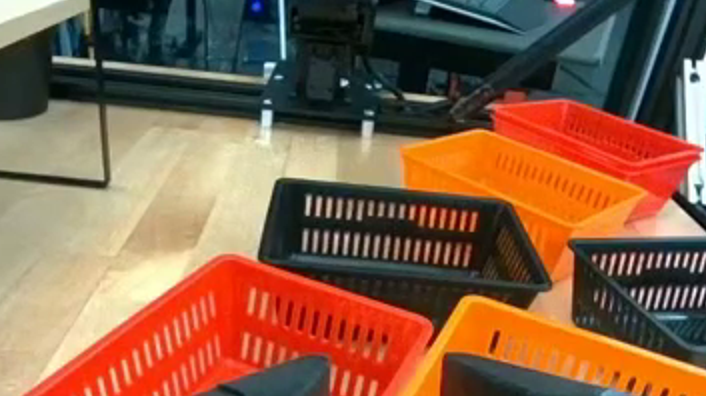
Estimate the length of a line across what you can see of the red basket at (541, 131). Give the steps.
Actual size: about 14.7 cm
Opposite edges: (541, 103), (675, 190)
Size in pixels = sqrt((675 - 541)^2 + (190 - 103)^2) = 160 px
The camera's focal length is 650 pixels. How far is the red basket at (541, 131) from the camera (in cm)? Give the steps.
Depth = focal length * actual size / size in pixels = 650 * 14.7 / 160 = 59.7 cm
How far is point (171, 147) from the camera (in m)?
0.646
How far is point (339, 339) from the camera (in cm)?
32.9
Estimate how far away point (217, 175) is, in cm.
59.8
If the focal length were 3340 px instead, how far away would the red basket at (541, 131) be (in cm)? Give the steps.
Depth = focal length * actual size / size in pixels = 3340 * 14.7 / 160 = 306.9 cm
